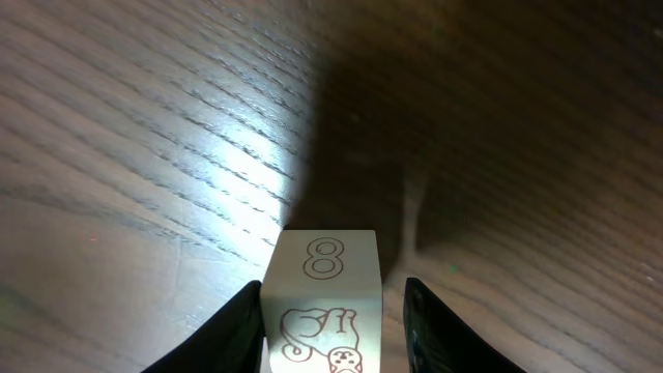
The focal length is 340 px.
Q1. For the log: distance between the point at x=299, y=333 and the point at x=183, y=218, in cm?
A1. Somewhere around 5.4 centimetres.

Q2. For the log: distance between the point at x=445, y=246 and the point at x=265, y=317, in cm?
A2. Somewhere around 6.2 centimetres.

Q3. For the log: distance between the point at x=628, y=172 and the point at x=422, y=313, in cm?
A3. Somewhere around 7.7 centimetres.

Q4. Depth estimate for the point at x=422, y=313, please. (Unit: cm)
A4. I'd estimate 7.8 centimetres.

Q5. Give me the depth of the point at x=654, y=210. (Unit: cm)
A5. Its depth is about 10.2 centimetres.

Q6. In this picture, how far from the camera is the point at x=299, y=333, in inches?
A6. Estimated at 3.4 inches.

